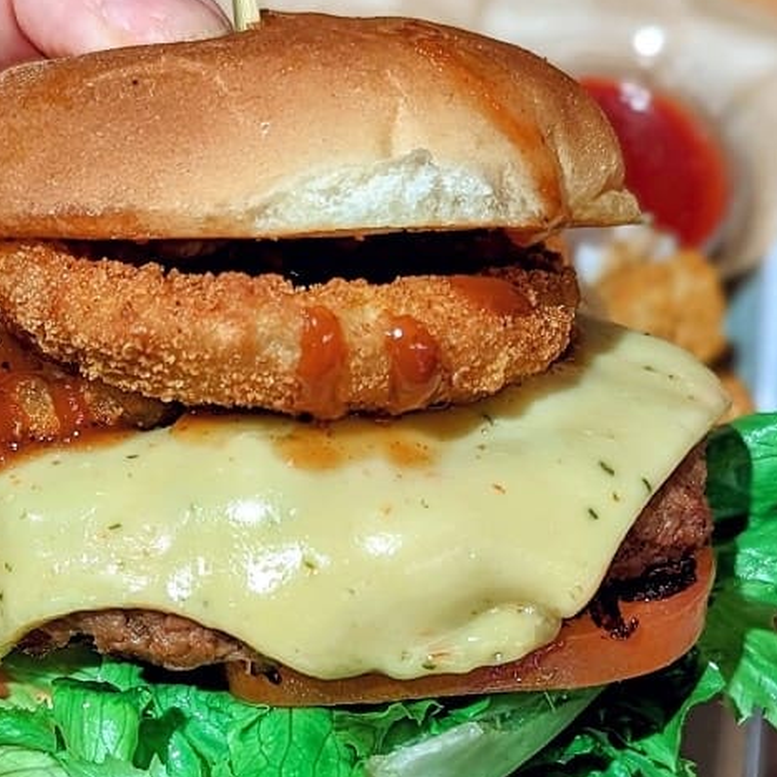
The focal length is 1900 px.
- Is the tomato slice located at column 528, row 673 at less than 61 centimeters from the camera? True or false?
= True.
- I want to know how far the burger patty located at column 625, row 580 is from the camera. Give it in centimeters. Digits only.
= 28
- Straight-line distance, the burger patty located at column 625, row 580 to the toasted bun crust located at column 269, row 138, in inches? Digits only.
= 3
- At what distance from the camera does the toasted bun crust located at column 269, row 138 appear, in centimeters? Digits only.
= 25
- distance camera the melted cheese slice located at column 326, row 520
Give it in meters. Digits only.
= 0.26
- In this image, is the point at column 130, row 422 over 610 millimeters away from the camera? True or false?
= False.
